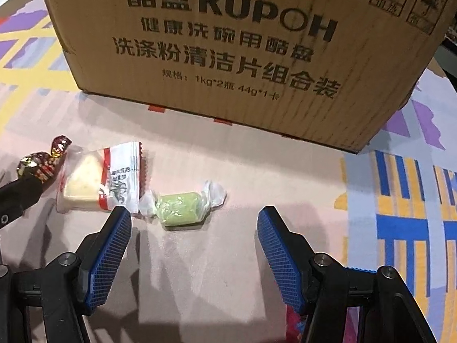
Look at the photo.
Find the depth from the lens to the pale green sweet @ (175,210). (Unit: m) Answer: 0.129 metres
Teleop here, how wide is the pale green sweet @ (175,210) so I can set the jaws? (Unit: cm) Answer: 2.3 centimetres
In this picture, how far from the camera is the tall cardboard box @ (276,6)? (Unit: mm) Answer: 92 millimetres
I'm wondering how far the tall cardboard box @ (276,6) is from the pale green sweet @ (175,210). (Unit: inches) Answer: 4.4 inches
